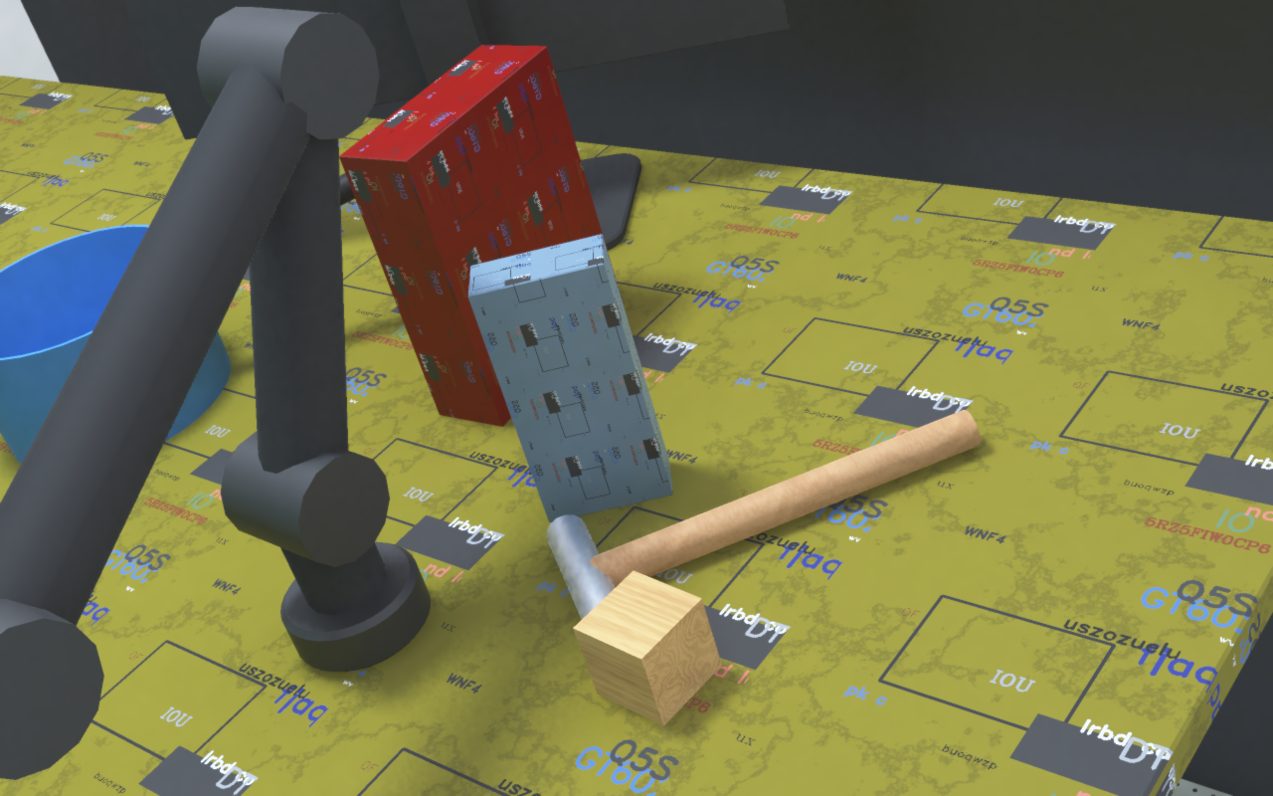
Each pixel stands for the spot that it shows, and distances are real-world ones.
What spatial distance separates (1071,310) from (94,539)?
704 mm

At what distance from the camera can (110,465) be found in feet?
2.452

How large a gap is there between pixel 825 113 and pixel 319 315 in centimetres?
67.8

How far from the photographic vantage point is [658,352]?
124.0 centimetres

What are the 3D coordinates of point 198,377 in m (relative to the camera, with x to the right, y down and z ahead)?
(-0.358, -0.017, 1.326)

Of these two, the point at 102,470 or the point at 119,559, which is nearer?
the point at 102,470

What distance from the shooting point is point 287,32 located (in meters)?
0.883

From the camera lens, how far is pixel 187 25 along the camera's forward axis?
4.587 feet

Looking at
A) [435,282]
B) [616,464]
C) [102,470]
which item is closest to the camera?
[102,470]

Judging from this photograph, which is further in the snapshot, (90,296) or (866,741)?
(90,296)

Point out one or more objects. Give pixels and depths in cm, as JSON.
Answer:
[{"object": "box", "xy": [468, 205], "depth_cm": 114.3}, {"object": "hammer", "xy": [750, 510], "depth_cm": 102.1}]

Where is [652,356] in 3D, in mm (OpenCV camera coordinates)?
(13, -31, 1237)

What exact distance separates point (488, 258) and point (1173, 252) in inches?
19.53

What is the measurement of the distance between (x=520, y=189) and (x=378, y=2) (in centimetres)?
28.4

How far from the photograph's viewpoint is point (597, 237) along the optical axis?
3.342 feet

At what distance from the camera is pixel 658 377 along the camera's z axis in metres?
1.212

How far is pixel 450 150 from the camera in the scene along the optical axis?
1119mm

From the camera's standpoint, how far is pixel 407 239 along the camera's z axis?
44.66 inches
